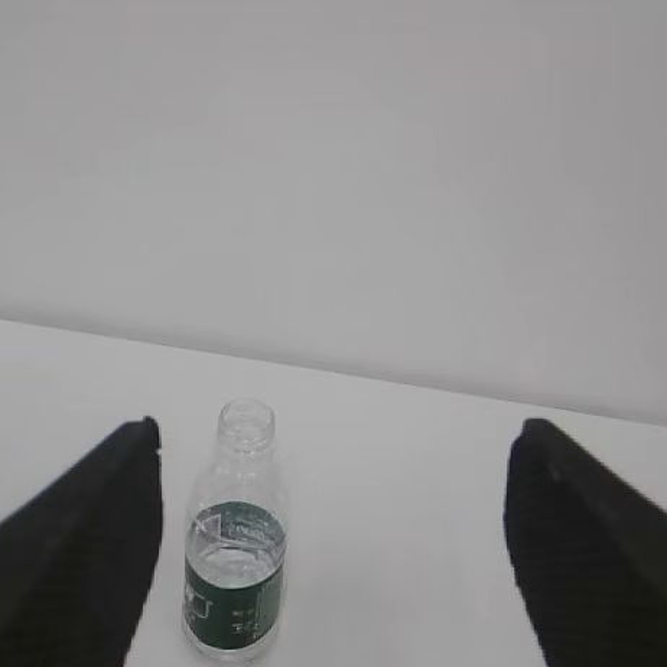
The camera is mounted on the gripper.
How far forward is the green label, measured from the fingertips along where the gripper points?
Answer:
18.6 cm
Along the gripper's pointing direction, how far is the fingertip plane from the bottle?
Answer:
19.8 cm
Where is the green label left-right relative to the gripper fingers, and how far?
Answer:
5.5 cm left
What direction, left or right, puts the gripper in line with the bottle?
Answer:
left
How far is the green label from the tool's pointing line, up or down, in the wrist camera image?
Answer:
25.1 cm down
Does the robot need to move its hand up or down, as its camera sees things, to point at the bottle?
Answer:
down
